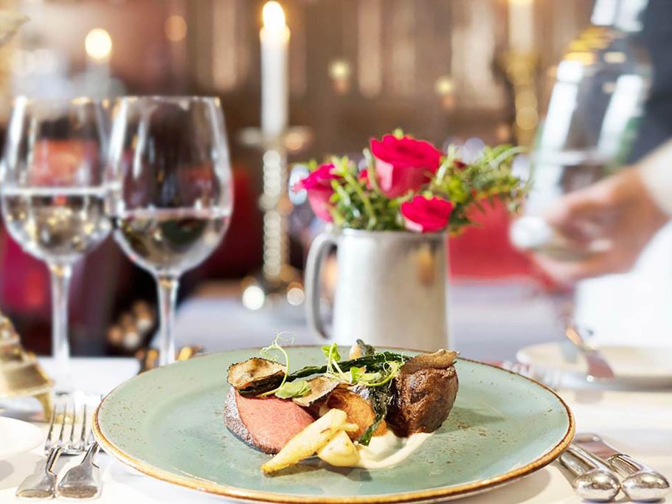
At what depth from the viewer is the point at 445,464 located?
0.54 metres

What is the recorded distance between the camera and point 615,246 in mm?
1728

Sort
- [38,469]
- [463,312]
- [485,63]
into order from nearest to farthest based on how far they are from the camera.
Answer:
[38,469] < [463,312] < [485,63]

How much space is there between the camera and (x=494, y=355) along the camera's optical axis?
1.73m

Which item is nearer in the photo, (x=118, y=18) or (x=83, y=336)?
(x=83, y=336)

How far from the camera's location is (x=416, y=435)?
60 cm

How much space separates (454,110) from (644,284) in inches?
112

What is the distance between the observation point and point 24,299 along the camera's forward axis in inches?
114

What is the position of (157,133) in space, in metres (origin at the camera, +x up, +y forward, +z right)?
(0.11, 0.83, -0.17)

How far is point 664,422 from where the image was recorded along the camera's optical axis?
744mm

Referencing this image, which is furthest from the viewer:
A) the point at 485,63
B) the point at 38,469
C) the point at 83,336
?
the point at 485,63

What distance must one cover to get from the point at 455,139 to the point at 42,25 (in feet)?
7.42

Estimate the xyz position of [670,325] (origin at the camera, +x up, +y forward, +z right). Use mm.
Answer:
(-147, 1736, 666)

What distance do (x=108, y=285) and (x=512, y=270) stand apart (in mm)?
1288

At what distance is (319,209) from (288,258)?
2926 millimetres

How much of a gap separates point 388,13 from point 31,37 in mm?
1886

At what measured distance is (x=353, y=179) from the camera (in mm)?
868

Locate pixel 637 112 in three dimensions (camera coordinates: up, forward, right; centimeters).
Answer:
(19, 121, 42)

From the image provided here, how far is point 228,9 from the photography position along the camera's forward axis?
15.0 ft

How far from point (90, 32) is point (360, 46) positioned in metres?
1.45

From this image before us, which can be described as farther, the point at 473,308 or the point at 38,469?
the point at 473,308

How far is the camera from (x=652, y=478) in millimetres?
537

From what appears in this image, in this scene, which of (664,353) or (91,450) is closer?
(91,450)
